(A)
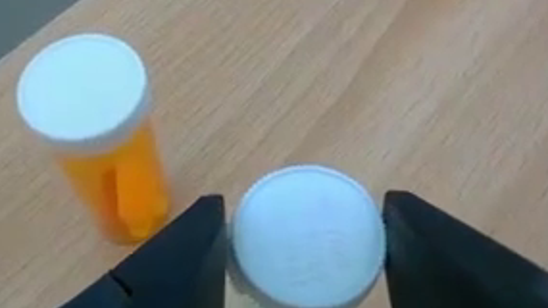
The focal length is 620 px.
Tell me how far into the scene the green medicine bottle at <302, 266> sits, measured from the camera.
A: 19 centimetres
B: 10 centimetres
B
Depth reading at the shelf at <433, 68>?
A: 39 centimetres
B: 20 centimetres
B
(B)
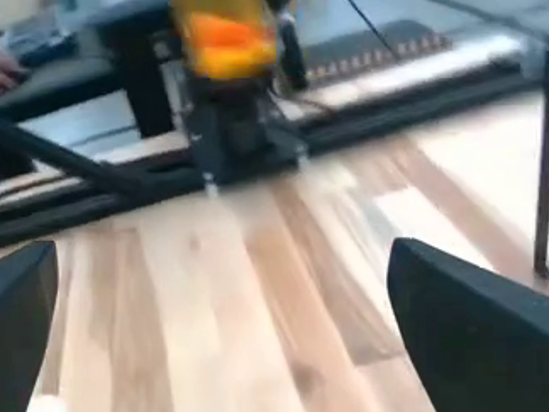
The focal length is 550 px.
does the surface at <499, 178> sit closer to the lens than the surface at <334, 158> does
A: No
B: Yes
B
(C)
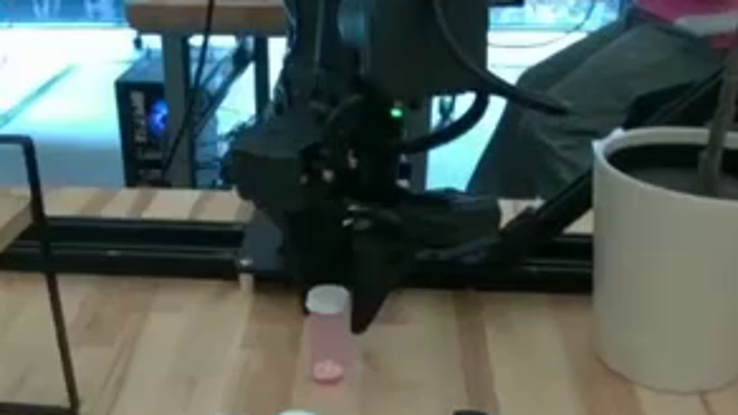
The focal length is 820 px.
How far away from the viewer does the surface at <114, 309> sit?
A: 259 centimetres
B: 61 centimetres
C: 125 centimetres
B
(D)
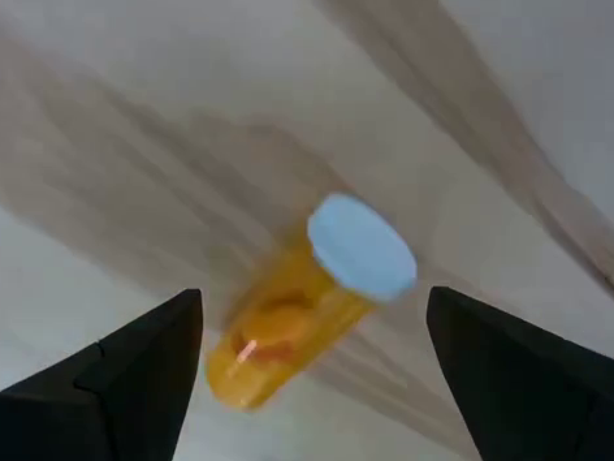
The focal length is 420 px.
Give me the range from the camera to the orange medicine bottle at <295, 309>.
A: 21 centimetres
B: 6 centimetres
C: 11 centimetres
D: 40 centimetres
C
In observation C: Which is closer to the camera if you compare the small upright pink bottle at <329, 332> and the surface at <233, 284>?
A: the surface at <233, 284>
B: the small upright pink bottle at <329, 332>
B
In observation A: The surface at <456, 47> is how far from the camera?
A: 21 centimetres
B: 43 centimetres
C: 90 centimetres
A
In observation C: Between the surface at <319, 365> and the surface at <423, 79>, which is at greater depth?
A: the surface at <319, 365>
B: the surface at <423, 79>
A
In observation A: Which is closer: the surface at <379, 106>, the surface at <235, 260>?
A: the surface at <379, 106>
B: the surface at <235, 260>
B
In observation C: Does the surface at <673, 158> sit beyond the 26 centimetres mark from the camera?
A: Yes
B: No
A
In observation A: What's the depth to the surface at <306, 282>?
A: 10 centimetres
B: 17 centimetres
A
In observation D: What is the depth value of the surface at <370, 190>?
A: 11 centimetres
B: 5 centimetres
A
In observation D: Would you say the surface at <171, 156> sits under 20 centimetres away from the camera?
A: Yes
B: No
A
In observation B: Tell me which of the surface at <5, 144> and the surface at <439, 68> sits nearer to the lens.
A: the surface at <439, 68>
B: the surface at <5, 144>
B
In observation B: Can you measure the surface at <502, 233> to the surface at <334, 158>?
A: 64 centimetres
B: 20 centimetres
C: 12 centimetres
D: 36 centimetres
B
